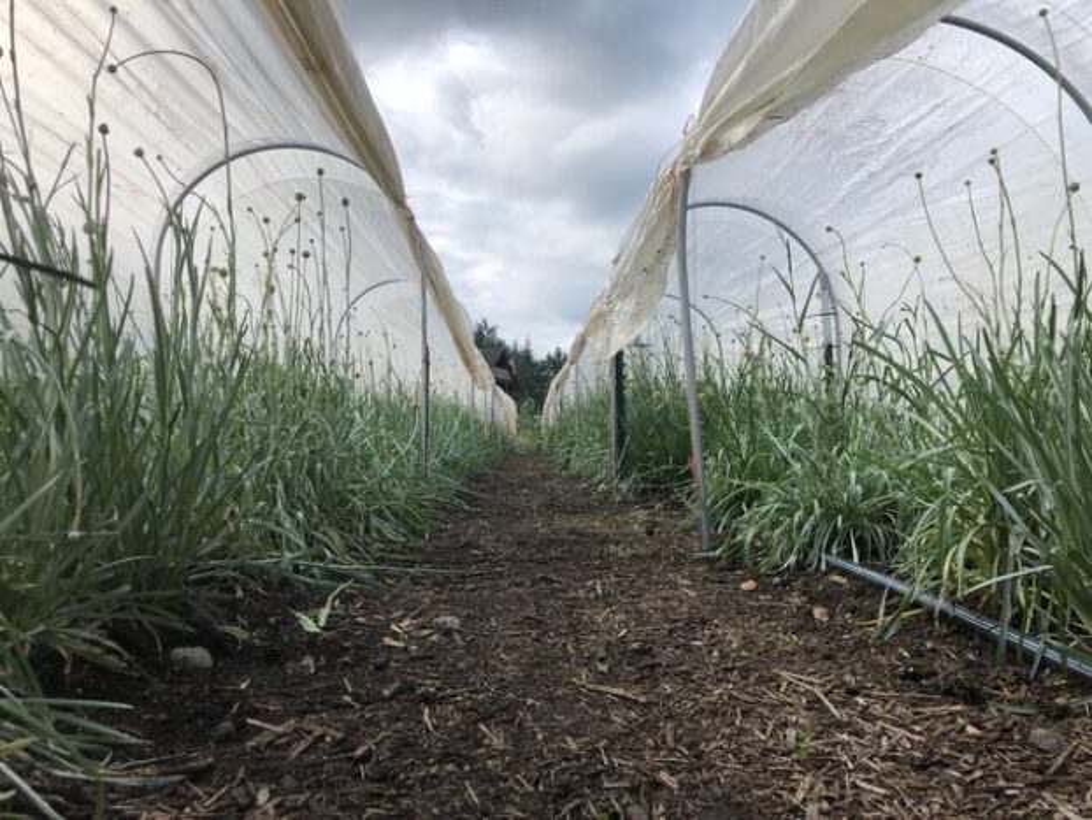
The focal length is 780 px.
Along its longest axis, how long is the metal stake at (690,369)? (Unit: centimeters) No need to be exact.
110 cm end to end.
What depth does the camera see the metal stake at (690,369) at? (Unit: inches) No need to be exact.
Around 89 in.
